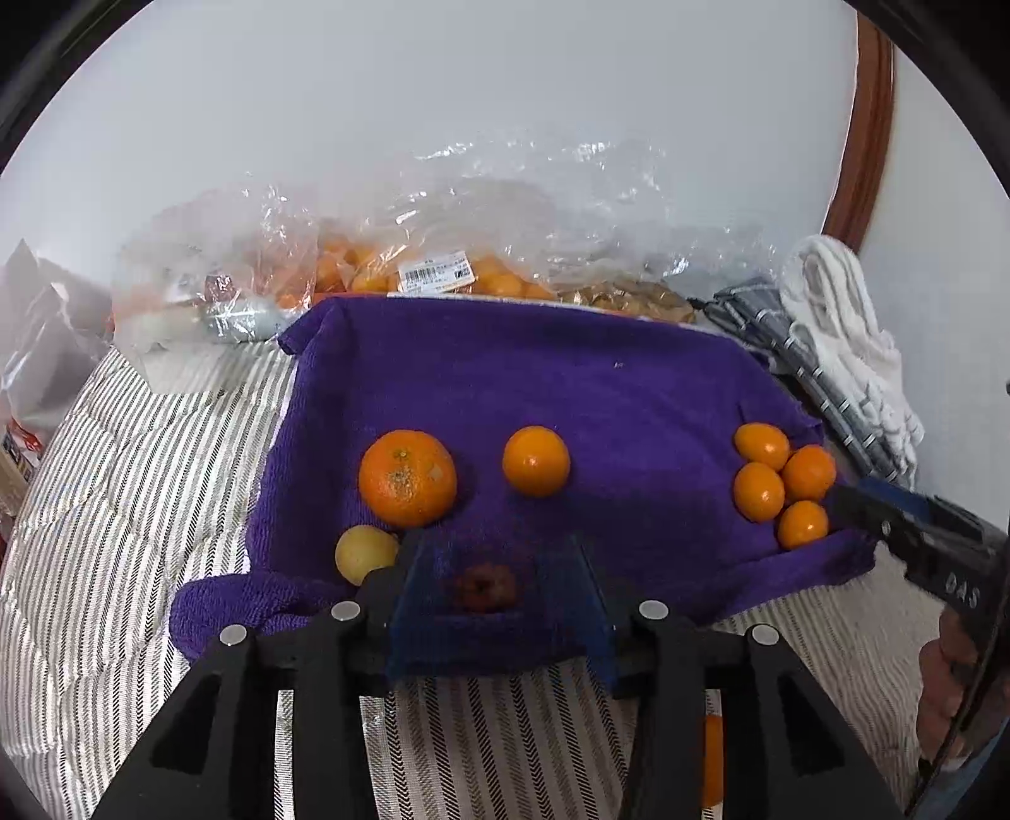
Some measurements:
### Horizontally in the photo, is the path from the yellow fruit @ (365, 554) to the purple towel @ (568, 392) to the right or to the left?
Right.

### Is the purple towel @ (568, 392) supposed to come closer to the camera or go farther from the camera to get to the small dark red fruit @ (485, 587)?
Closer.

### Relative to the photo, should the purple towel @ (568, 392) be pushed down or up so it arrives at the yellow fruit @ (365, 554)?
Down.

### If you use the smaller mandarin as a reference, is the yellow fruit @ (365, 554) on the left or the right in the photo?
Left.

### Check this for me: is the smaller mandarin wider than 1.6 cm? Reply YES or NO.
YES.

### To move the small dark red fruit @ (485, 587) onto the spot where the smaller mandarin @ (535, 460) is, which way and how far in camera left/right, up/down and forward/back?
2.1 cm to the right, 4.5 cm up, 3.4 cm forward.

